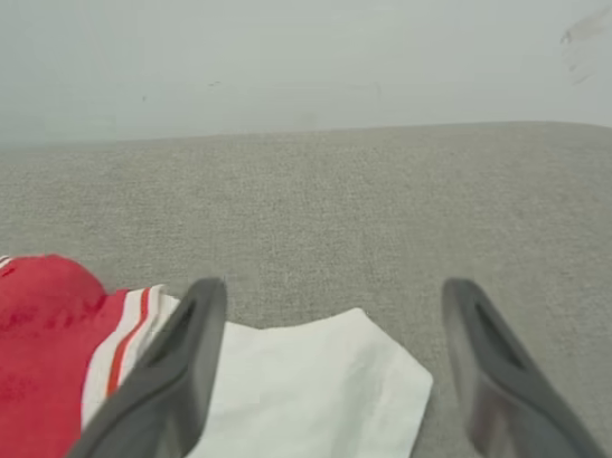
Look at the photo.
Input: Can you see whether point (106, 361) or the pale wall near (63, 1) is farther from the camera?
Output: pale wall near (63, 1)
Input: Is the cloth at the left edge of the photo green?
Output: No, the cloth at the left edge is red with a white striped border.
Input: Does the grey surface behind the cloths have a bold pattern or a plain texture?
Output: It has a plain, finely speckled, fabric-like texture.
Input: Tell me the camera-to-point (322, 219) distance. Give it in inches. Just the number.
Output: 12.0
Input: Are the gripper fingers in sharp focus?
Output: No, they are blurry.
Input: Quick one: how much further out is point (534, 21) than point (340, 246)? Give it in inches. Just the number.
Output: 9.7
